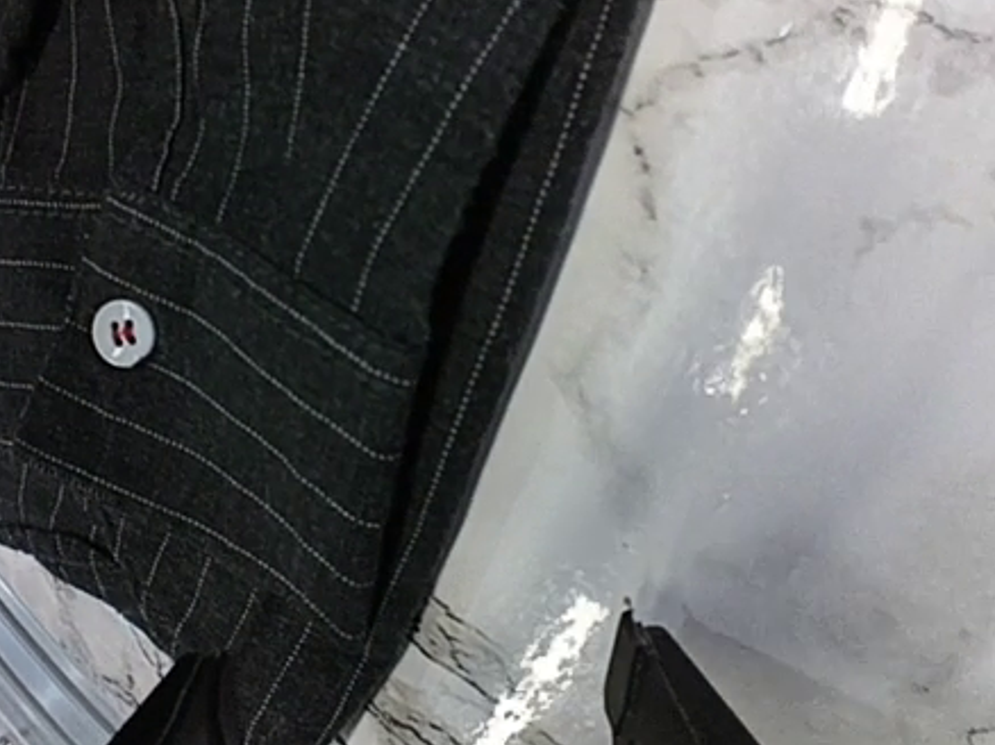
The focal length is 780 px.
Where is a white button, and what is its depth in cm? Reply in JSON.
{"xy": [123, 328], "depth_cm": 12.9}
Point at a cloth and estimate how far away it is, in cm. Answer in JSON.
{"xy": [244, 39], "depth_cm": 11.3}
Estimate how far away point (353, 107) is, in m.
0.100
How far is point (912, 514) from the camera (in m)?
0.081
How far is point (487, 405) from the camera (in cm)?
10.7
